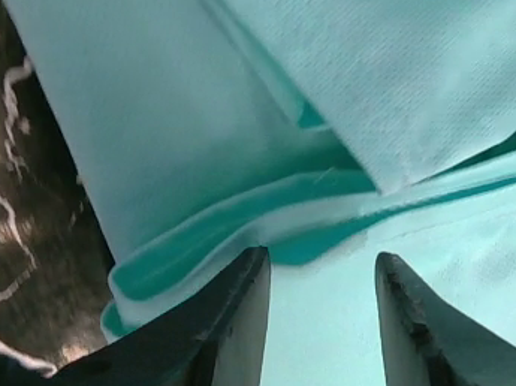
Is 10 cm more than the distance from the fingertips to the turquoise cloth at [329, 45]? Write 1 for yes and 0 for no.
1
